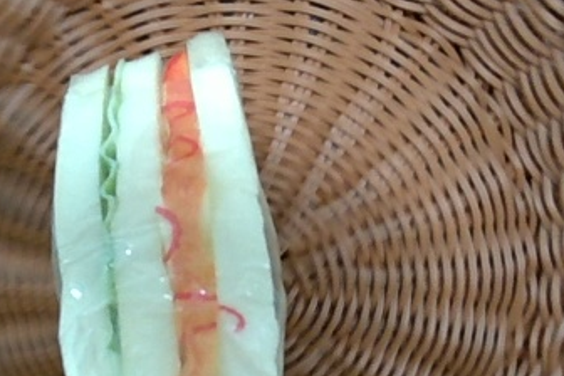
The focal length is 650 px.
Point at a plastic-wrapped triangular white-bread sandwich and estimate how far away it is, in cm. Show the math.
Pixel: (165, 244)
Edges: (60, 337), (283, 323)
Size in pixels = sqrt((283 - 60)^2 + (337 - 323)^2) = 223 px
Physical size: about 4.8 cm
Distance from the camera = focal length * physical size / size in pixels = 650 * 4.8 / 223 = 14.0 cm
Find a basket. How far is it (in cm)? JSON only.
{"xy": [489, 160], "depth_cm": 23.1}
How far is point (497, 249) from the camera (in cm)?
23.3
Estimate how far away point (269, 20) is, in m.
0.23
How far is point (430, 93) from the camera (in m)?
0.23
